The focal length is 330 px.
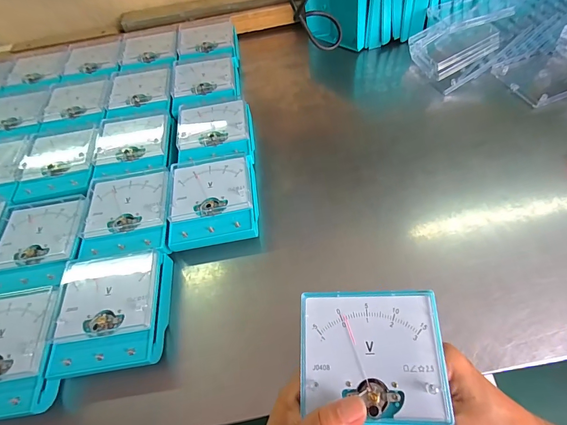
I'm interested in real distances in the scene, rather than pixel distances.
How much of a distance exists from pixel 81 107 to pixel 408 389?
572 mm

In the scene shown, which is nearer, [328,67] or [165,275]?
[165,275]

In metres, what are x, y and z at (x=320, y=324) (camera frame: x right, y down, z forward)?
(0.028, 0.084, 0.245)

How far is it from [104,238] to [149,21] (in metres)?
0.458

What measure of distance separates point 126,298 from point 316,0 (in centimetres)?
54.5

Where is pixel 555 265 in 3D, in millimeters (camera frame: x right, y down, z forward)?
(286, 56, 328)

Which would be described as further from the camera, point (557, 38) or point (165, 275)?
point (557, 38)

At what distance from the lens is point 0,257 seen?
1.281ft

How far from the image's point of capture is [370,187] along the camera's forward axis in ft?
1.348

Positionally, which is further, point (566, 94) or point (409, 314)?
point (566, 94)

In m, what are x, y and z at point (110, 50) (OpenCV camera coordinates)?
(-0.307, -0.290, 0.600)

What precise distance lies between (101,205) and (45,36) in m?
0.453

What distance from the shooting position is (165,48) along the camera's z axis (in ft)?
1.912

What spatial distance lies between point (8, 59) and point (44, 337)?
0.574m

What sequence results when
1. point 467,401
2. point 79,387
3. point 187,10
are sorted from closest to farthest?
point 467,401 < point 79,387 < point 187,10

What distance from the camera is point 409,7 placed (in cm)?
51.1

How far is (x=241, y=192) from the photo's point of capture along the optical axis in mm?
389

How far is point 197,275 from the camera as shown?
0.377 m

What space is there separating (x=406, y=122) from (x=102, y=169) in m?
0.424

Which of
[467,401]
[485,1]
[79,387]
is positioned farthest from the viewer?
[485,1]

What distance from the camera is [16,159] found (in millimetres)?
471

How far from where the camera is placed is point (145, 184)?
0.419m

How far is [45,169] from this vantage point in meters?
0.457
